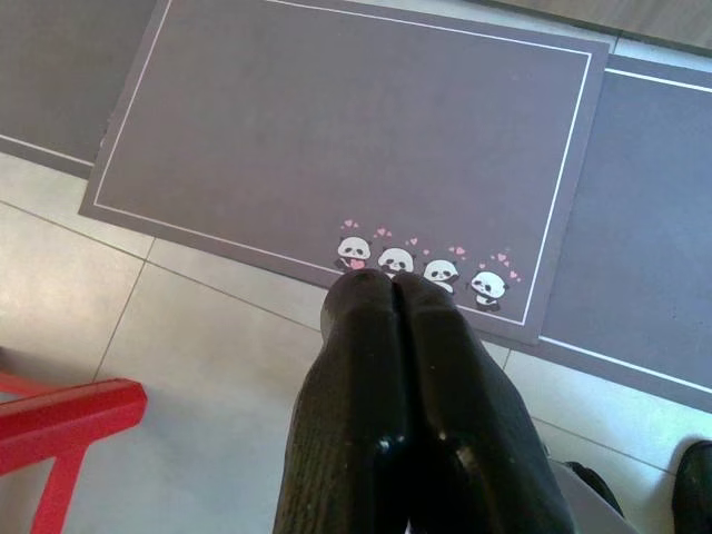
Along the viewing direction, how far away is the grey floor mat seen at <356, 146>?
68.5 cm

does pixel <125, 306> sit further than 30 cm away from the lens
yes

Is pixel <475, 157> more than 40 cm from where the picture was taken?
yes

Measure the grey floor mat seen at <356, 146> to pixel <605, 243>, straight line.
37.8 cm

